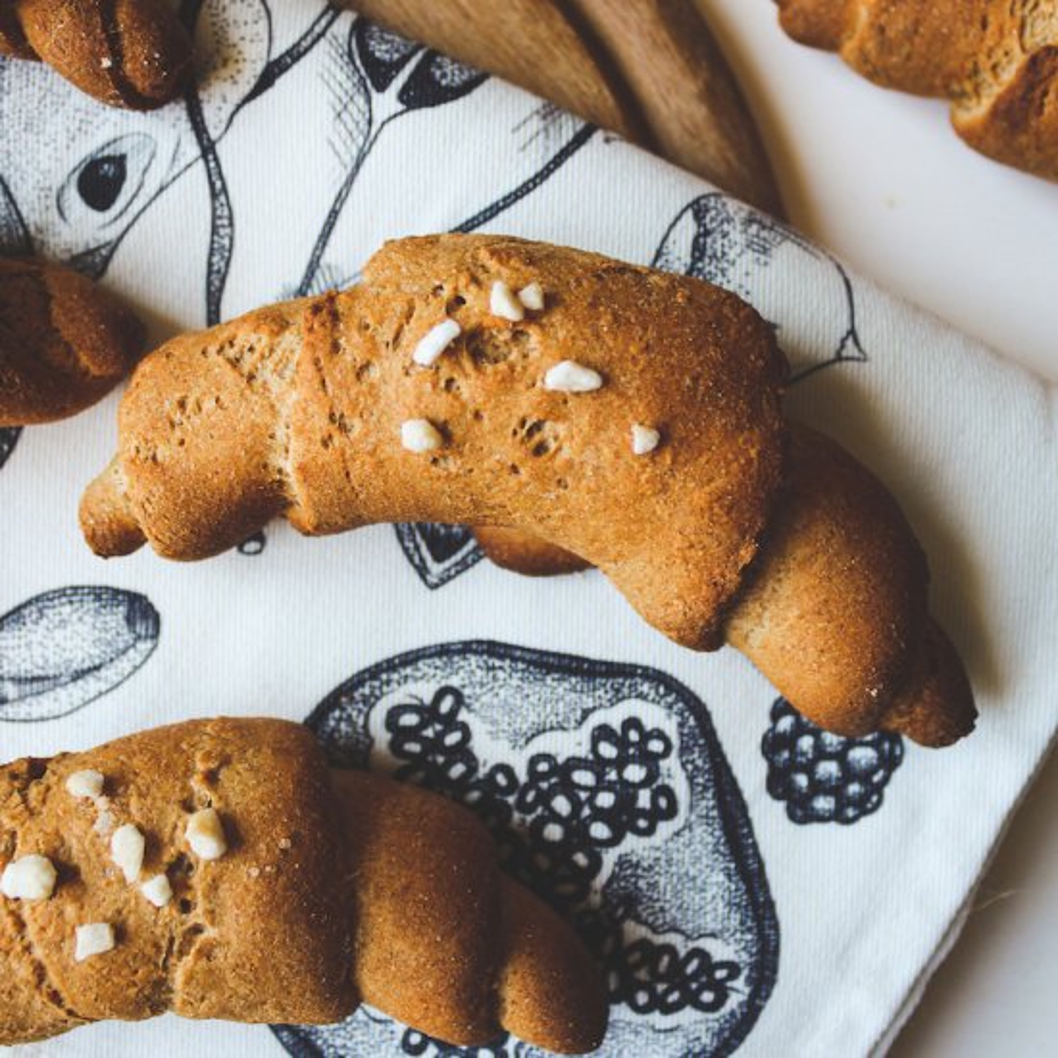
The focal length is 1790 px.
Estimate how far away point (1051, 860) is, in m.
0.341
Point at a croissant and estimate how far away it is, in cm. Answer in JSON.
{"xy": [543, 458], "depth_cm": 28.7}
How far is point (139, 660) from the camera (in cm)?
33.6
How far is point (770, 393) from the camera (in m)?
0.292
